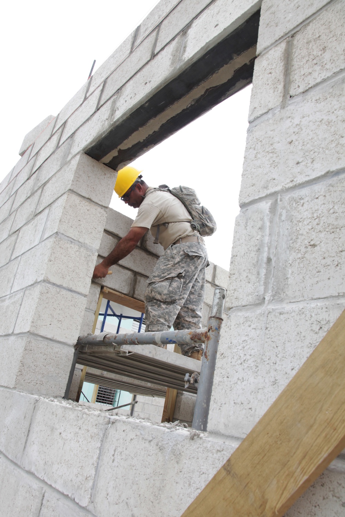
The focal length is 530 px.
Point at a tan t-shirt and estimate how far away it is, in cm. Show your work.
Pixel: (164, 217)
Edge pixels: (143, 200), (203, 242)
Span in pixels = sqrt((203 - 143)^2 + (242 - 200)^2) = 73 px
Actual span ≈ 49.8 cm
Distance from the camera = focal length * actual span / span in pixels = 530 * 49.8 / 73 = 361.6 cm
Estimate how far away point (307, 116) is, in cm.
193.0
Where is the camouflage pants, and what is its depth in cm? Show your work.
Pixel: (177, 291)
Edge pixels: (183, 354), (186, 242)
Span in pixels = sqrt((186 - 183)^2 + (354 - 242)^2) = 112 px
Actual span ≈ 74.0 cm
Distance from the camera = focal length * actual span / span in pixels = 530 * 74.0 / 112 = 350.2 cm
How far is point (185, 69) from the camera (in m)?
2.62
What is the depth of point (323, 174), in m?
1.83
